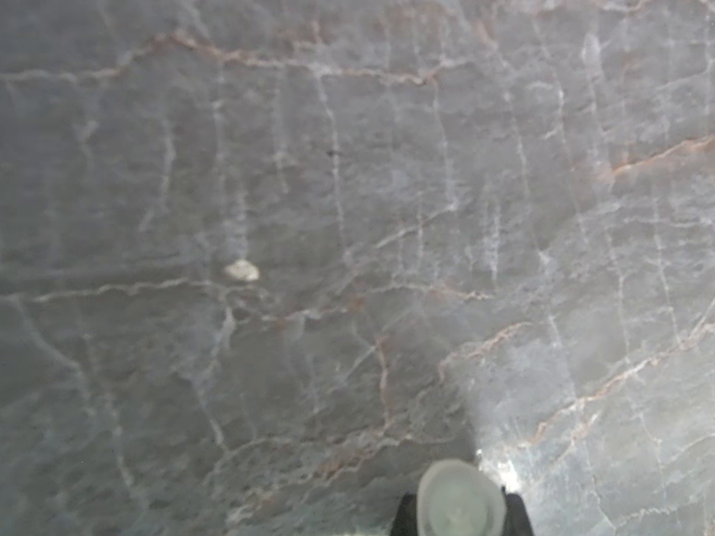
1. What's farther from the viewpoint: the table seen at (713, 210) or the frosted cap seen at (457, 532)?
The table.
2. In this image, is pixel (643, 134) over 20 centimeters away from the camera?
No.
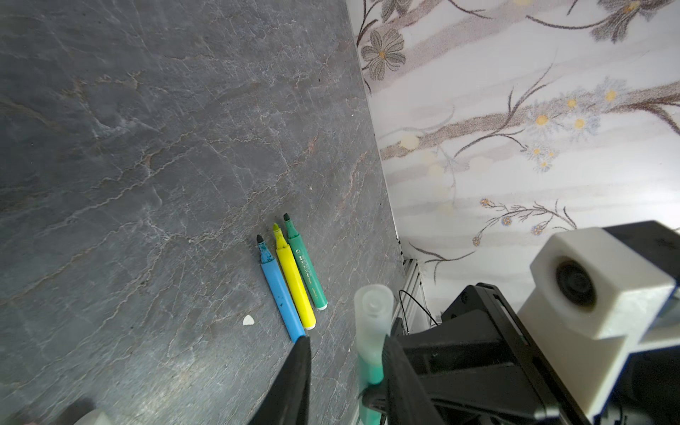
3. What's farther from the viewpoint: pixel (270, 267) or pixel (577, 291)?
Pixel (270, 267).
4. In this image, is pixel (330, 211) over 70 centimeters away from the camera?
No.
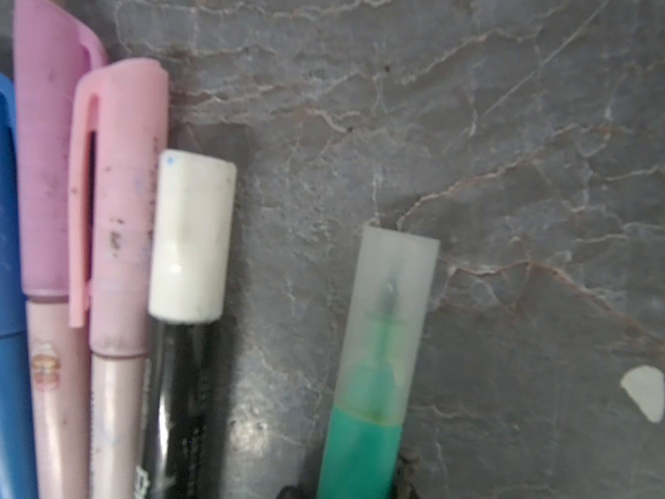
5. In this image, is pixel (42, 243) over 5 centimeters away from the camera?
Yes.
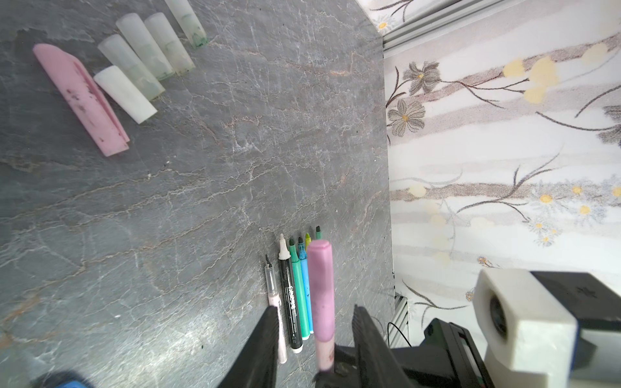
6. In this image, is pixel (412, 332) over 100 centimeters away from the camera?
No.
